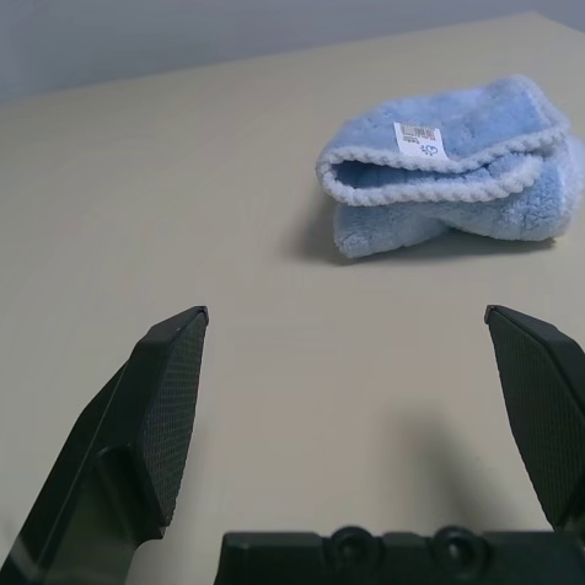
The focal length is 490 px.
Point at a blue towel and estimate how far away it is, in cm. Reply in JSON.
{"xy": [483, 160], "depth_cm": 19.8}
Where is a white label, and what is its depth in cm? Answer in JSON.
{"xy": [420, 141], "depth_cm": 21.2}
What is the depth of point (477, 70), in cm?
46.7
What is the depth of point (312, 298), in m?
0.213
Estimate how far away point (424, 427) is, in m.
0.151
